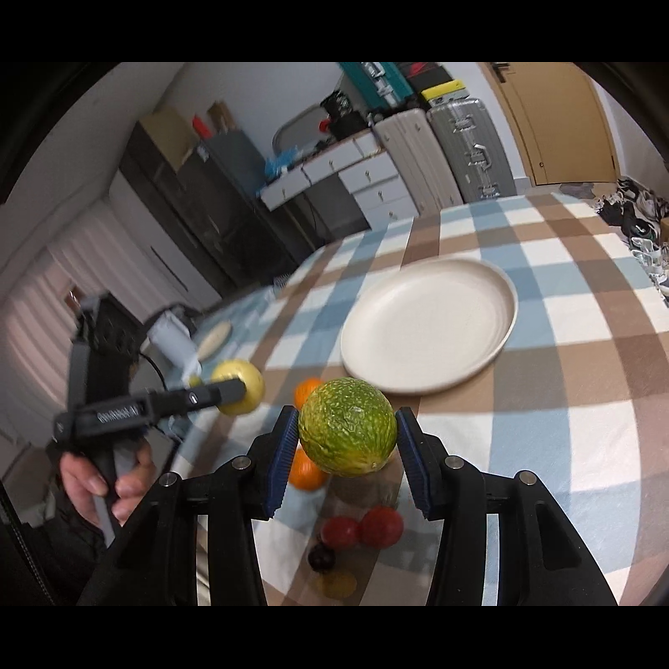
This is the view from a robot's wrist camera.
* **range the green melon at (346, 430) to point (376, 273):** 37.8 cm
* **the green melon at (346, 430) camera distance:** 10.2 cm
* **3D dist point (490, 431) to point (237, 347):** 75.5 cm
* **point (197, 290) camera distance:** 327.1 cm
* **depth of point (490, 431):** 17.5 cm
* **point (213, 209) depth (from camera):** 199.3 cm
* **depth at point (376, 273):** 43.6 cm
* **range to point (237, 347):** 76.8 cm
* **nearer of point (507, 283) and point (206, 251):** point (507, 283)
